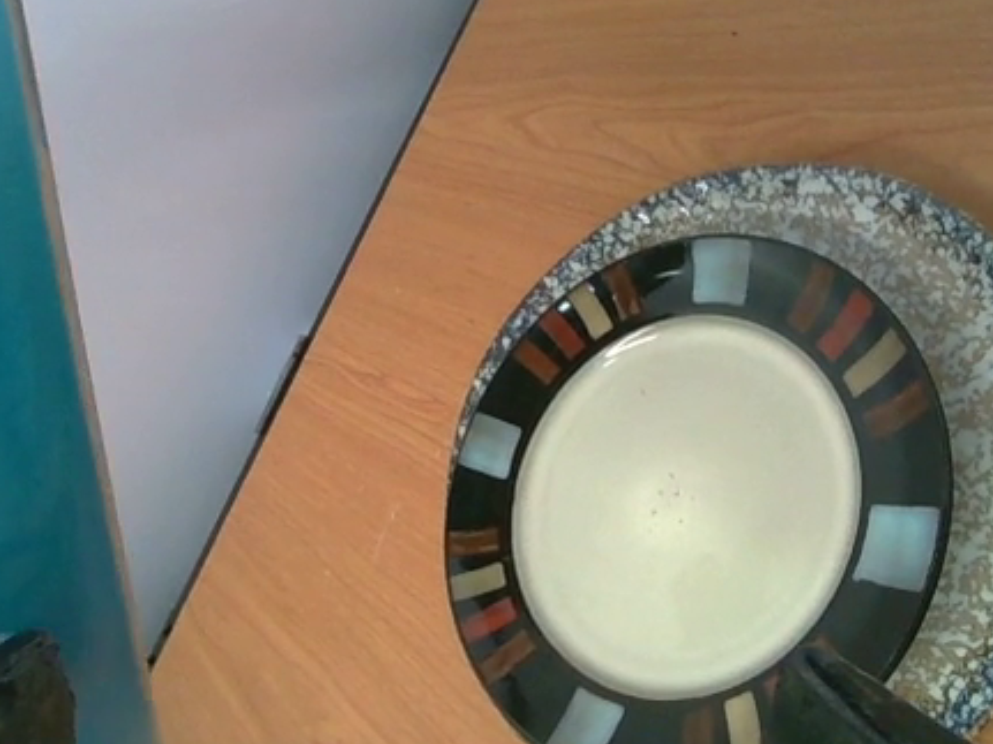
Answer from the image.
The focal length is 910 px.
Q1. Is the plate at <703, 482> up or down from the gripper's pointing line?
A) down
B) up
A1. A) down

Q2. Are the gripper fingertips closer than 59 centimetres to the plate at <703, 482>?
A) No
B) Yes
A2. B) Yes

